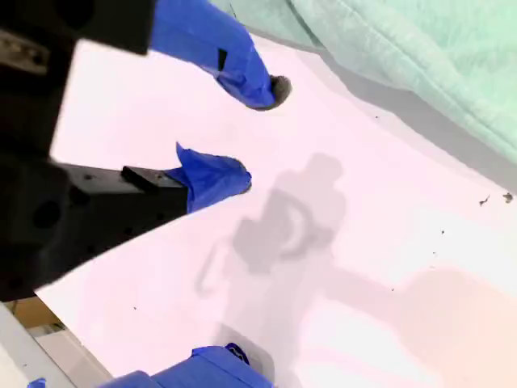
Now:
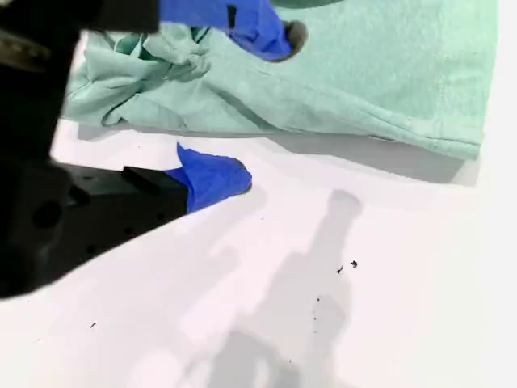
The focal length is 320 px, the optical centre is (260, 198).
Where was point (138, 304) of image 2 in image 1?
[220, 207]
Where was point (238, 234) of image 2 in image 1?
[348, 143]
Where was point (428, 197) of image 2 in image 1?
out of view
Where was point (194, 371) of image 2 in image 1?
[279, 285]
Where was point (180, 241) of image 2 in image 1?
[272, 143]
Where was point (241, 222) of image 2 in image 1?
[353, 128]
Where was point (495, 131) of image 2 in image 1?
out of view
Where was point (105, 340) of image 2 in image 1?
[185, 238]
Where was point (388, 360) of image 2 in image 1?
out of view
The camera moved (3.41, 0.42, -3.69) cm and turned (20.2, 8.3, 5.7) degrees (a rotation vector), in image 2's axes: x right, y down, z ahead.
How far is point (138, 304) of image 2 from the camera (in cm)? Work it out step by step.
Same point in image 1: (220, 207)
Lens distortion: small
Without the rotation = (220, 207) rotated by (-20.2, -8.3, -5.7) degrees = (173, 335)
Shift in x = 173 − 138 = 35 px
Pixels from centre = 173 − 260 = -87 px
Depth = (focal length × move right − pixels from centre × move ahead) ÷ shift = (320 × 3.41 − (-87) × (-3.69)) ÷ 35 = (1091.2 − 321.03) ÷ 35 = 770.17 ÷ 35 = 22.0 cm
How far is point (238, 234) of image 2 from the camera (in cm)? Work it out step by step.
Same point in image 1: (348, 143)
Lens distortion: small
Without the rotation = (348, 143) rotated by (-20.2, -8.3, -5.7) degrees = (299, 251)
Shift in x = 299 − 238 = 61 px
Pixels from centre = 299 − 260 = 39 px
Depth = (focal length × move right − pixels from centre × move ahead) ÷ shift = (320 × 3.41 − 39 × (-3.69)) ÷ 61 = (1091.2 − (-143.91)) ÷ 61 = 1235.11 ÷ 61 = 20.2 cm
